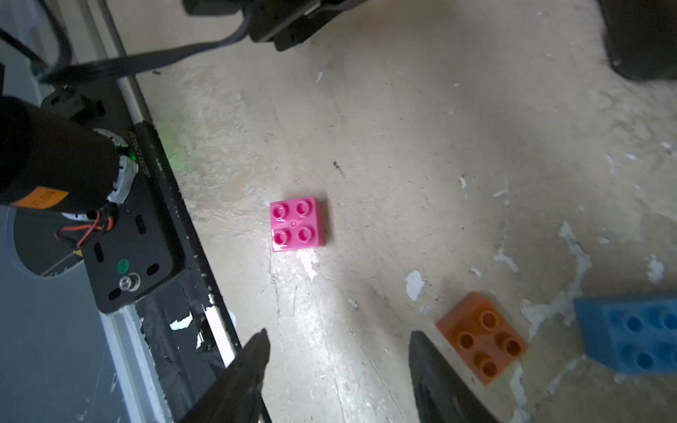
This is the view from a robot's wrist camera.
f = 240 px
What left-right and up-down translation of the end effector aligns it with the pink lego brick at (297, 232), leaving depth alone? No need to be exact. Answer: left 26 millimetres, up 8 millimetres
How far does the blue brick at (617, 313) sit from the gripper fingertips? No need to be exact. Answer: about 150 millimetres
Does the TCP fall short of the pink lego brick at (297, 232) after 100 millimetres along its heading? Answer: no
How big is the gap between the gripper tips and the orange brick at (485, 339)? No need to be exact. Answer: about 90 millimetres
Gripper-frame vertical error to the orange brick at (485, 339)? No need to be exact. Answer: down 30 millimetres
